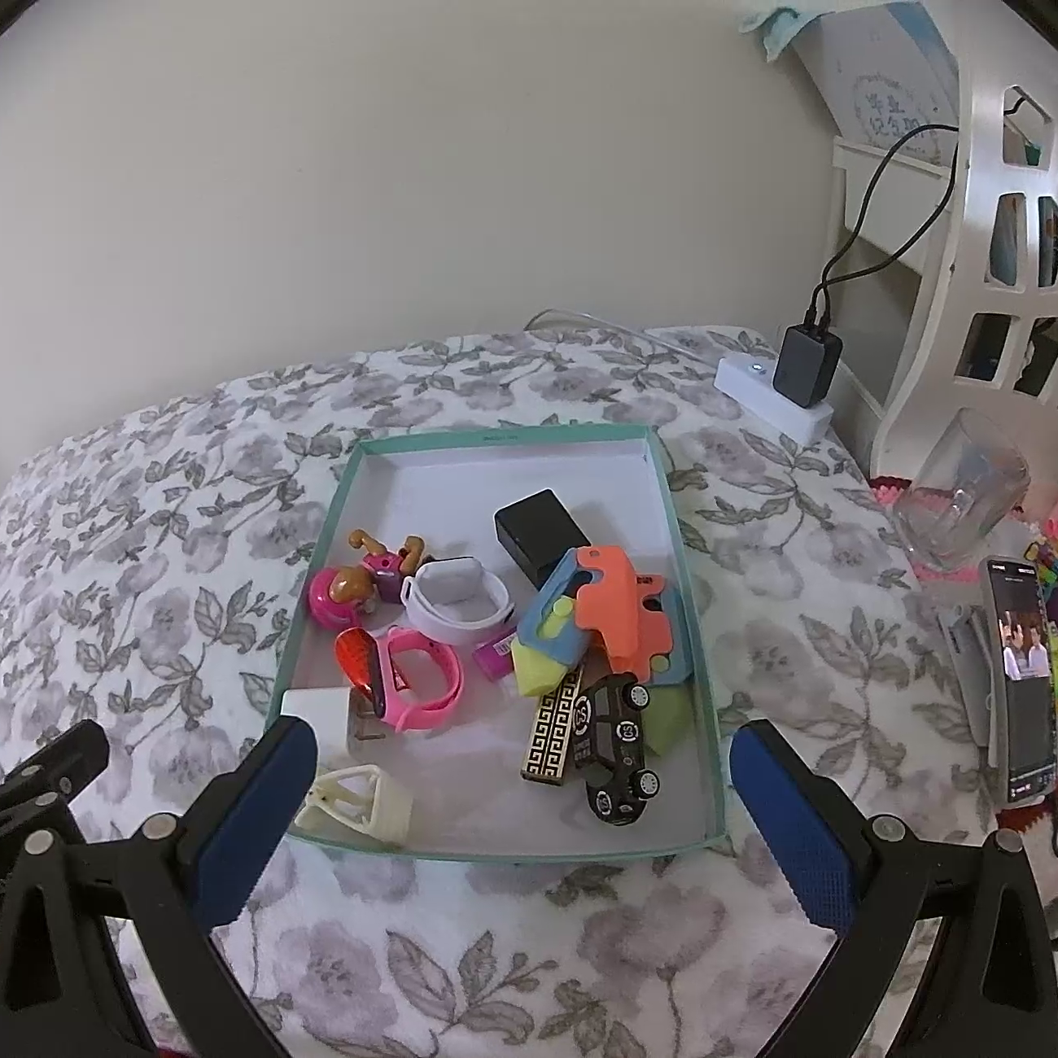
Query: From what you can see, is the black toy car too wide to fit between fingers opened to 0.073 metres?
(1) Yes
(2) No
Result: (2) No
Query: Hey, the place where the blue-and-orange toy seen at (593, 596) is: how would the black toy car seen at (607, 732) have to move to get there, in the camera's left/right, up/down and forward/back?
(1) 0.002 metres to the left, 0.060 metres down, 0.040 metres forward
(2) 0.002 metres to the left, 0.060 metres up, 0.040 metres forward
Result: (2) 0.002 metres to the left, 0.060 metres up, 0.040 metres forward
